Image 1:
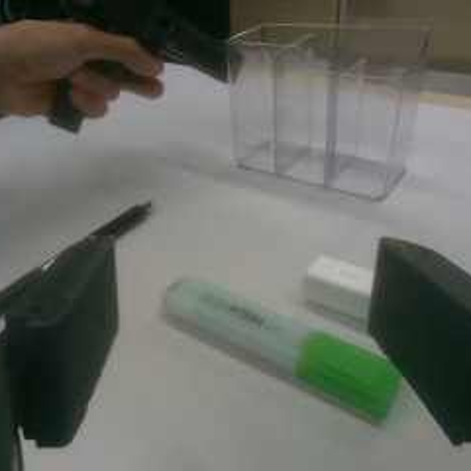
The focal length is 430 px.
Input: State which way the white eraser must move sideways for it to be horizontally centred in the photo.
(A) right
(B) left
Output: (B) left
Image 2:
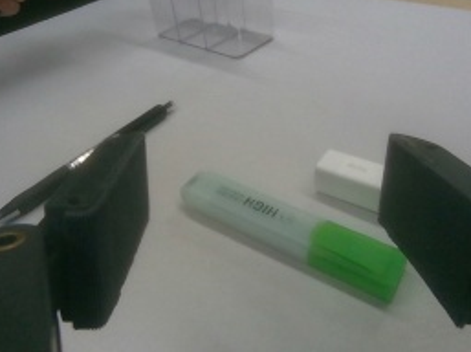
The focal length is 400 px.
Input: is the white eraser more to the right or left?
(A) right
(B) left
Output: (A) right
